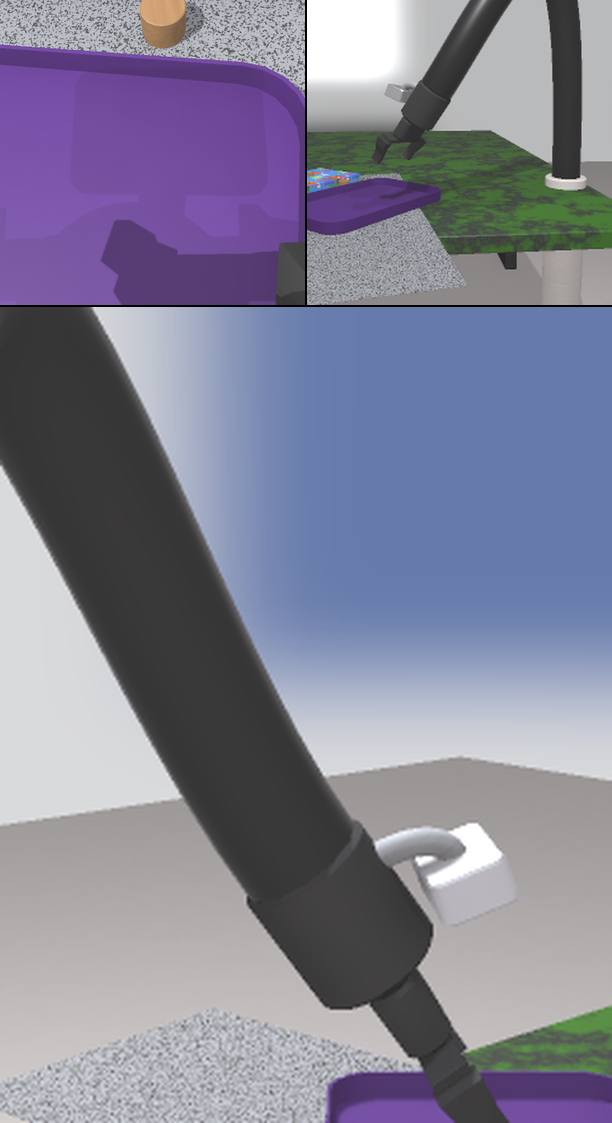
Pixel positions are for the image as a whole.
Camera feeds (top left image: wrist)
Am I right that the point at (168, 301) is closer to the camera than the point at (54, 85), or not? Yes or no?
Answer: Yes.
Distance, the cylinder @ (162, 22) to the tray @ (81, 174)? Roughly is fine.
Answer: Looks like 87 millimeters.
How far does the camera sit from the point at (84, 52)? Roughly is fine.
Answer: About 206 millimeters from the camera.
